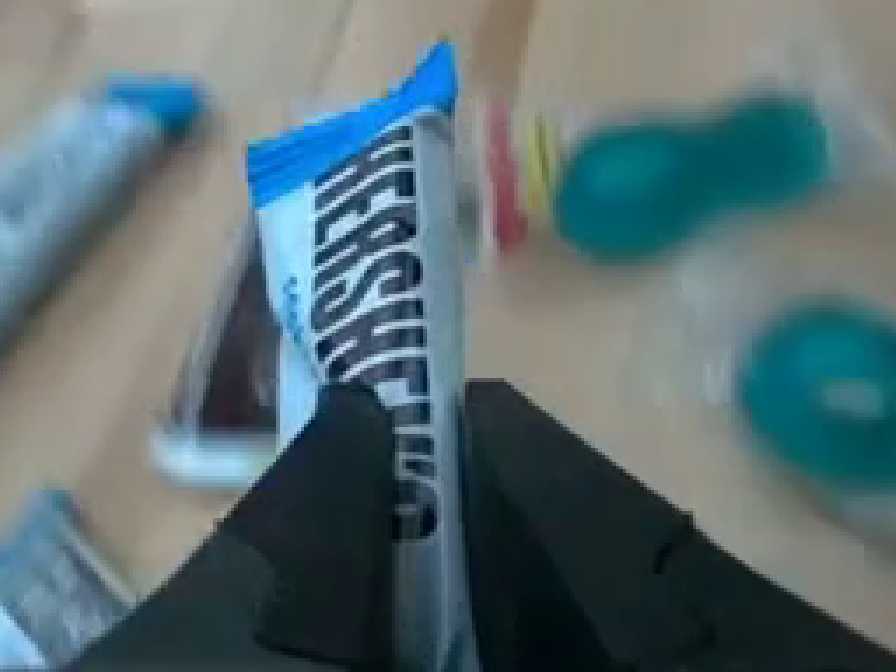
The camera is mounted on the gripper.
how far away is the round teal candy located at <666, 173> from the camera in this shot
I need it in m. It's about 0.188 m away.
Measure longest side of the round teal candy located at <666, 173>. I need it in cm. 4.5 cm end to end.
